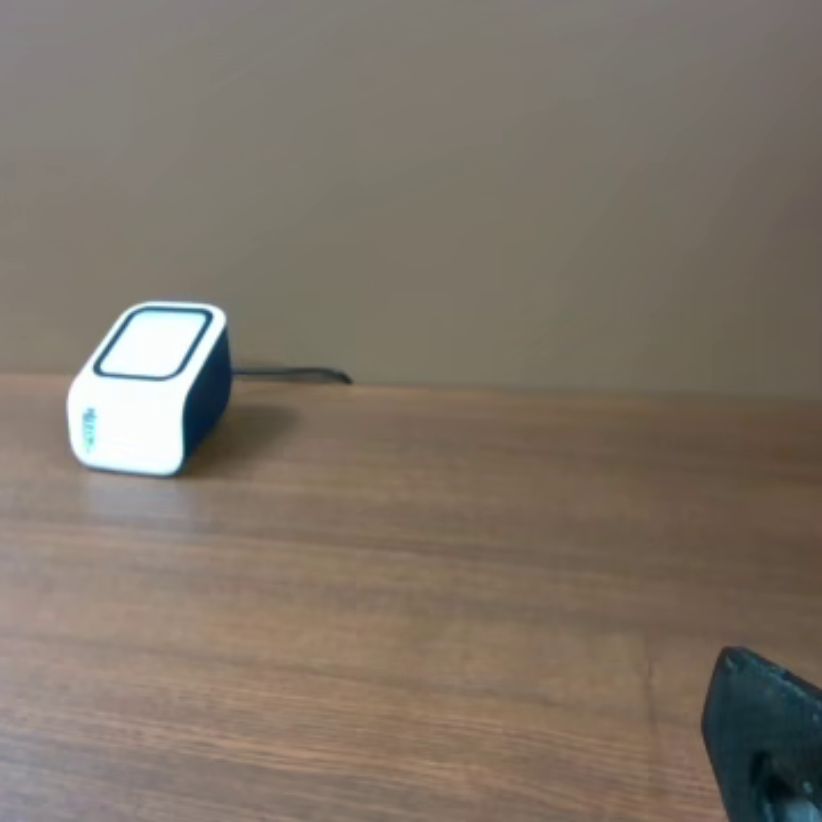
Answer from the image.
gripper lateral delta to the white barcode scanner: left by 5 in
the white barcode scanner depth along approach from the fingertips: 15 in
